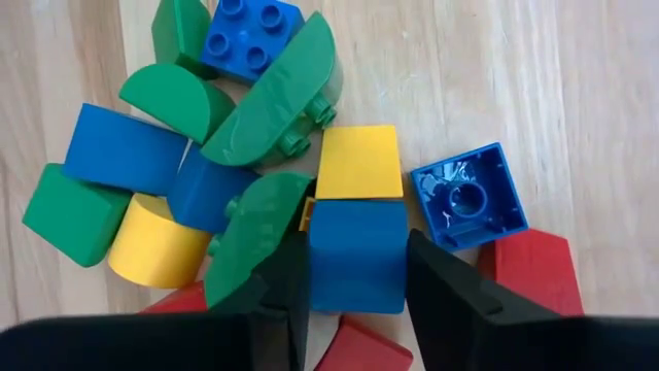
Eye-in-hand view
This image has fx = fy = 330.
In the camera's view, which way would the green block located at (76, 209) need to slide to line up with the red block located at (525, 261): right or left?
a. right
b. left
a. right
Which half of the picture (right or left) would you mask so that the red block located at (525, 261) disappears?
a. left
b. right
b. right
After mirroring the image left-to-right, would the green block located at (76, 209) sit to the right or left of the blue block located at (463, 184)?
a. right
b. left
a. right
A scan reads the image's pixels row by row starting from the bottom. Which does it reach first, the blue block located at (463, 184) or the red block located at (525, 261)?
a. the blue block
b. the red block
b. the red block
